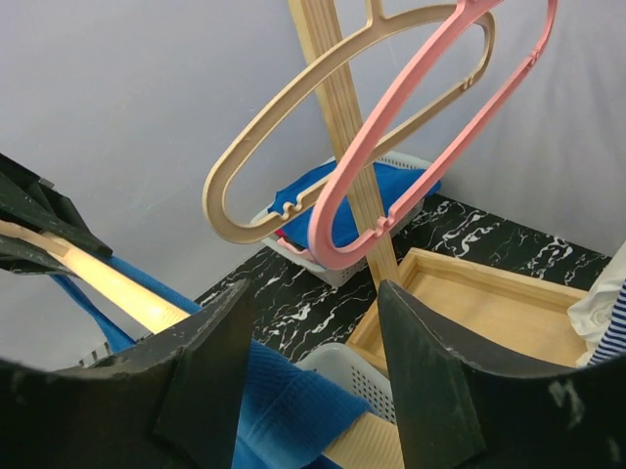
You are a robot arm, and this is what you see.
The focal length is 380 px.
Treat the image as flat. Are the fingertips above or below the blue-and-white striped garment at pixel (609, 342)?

above

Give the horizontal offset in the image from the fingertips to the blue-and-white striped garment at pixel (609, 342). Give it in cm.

right by 33.6 cm

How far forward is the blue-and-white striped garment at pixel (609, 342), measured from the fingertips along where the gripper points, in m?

0.105 m

